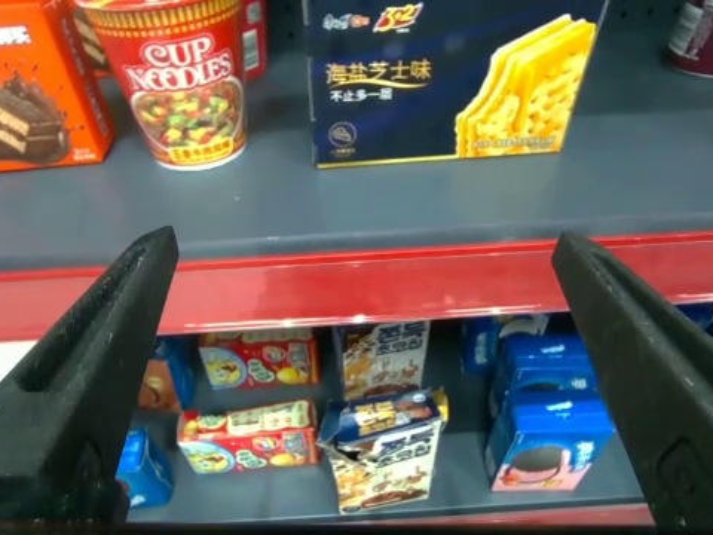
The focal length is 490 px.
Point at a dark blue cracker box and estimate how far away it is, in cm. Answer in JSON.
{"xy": [553, 430], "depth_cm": 50.0}
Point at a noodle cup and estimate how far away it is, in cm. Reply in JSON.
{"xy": [170, 39], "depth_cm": 25.7}
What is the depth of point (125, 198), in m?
0.307
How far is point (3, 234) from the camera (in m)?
0.288
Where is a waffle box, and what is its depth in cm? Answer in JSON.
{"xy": [443, 76], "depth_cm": 28.3}
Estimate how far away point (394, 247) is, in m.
0.269
